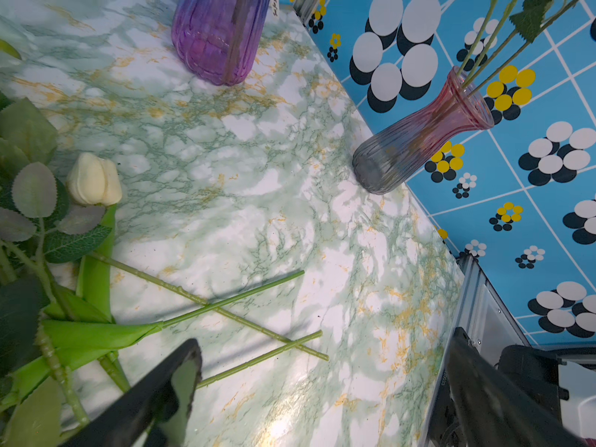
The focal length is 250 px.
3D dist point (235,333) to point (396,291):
28.4 cm.
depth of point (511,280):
59.1 cm.
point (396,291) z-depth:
42.9 cm.
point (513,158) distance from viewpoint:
47.9 cm.
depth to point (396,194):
53.3 cm.
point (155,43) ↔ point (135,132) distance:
14.5 cm.
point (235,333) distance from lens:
27.5 cm.
